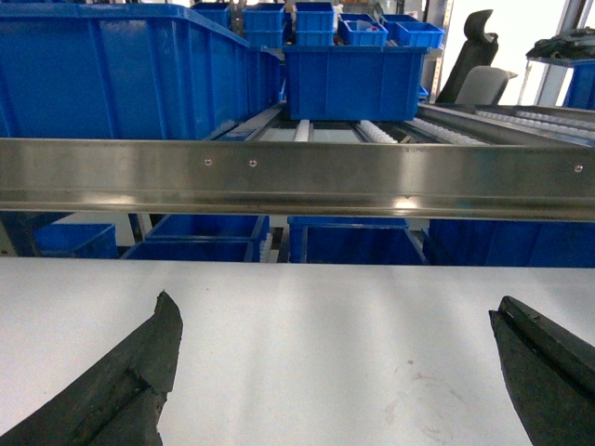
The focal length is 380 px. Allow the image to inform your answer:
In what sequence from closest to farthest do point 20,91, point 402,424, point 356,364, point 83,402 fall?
point 83,402 → point 402,424 → point 356,364 → point 20,91

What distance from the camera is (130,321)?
45.9cm

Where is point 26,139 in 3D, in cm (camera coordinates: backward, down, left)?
(-46.6, -11.4, 34.9)

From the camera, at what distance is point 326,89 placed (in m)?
0.926

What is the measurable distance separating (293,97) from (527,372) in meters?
0.934

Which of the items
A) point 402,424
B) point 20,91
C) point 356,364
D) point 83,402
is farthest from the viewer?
point 20,91

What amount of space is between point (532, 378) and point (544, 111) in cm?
150.9

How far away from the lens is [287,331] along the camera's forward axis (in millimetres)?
451

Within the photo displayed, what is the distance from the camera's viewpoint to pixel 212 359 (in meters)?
0.411

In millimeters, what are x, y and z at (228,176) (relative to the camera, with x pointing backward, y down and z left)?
(-491, -72, 102)

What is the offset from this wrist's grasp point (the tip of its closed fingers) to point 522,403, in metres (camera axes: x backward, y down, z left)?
(0.013, 0.018, -0.042)

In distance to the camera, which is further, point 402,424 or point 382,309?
point 382,309

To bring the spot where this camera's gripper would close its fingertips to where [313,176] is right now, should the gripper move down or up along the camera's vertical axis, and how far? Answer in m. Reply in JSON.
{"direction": "up", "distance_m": 0.095}

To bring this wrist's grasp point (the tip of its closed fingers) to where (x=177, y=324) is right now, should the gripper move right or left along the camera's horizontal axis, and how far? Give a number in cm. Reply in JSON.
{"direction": "left", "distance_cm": 4.3}

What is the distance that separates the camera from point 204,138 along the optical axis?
55.4 cm

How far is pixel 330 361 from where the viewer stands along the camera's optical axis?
41.2 cm

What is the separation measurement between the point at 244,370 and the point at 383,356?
0.153 metres

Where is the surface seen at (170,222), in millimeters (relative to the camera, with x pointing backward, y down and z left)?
(-1329, -31, 480)

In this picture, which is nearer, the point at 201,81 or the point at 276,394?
the point at 276,394

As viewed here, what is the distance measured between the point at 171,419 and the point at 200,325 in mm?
123

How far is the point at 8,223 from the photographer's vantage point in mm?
717

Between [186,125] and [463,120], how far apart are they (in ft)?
2.228

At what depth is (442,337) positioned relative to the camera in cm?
44.4

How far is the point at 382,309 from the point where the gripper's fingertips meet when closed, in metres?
0.404

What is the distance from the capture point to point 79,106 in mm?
470

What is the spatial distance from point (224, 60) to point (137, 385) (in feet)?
2.177
